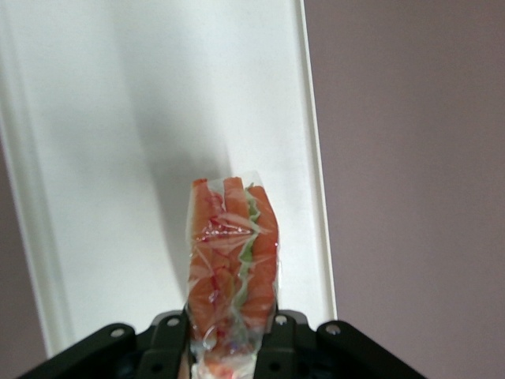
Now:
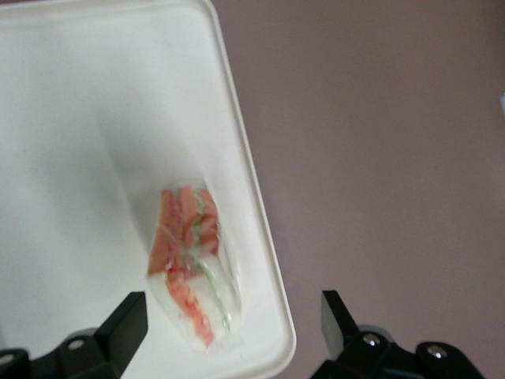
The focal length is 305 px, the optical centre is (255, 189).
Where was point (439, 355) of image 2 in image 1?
on the gripper
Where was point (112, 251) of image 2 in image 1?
[168, 218]
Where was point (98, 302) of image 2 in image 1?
[148, 266]
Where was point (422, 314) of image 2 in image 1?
[468, 327]
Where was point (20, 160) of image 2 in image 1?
[89, 114]
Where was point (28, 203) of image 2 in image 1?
[92, 159]
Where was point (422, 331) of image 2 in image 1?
[465, 344]
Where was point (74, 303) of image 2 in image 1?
[125, 265]
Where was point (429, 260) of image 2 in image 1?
[485, 274]
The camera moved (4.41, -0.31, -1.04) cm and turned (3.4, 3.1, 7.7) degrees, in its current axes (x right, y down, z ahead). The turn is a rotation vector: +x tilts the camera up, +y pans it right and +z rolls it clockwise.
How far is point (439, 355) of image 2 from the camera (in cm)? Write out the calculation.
Match in image 1: it moves with the camera, so can't triangulate
Estimated depth ≈ 8.7 cm
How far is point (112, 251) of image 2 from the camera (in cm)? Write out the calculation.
Match in image 1: (168, 218)
Lens distortion: small
Corrected for the turn = (168, 218) rotated by (-3.4, -3.1, -7.7) degrees = (155, 250)
Shift in x = 155 - 112 = 43 px
Pixels from centre = 155 - 255 = -100 px
Depth = (focal length · move right - pixels from centre · move ahead) / shift = (305 · 4.41 - (-100) · (-1.04)) / 43 = (1345.05 - 104) / 43 = 1241.05 / 43 = 28.9 cm
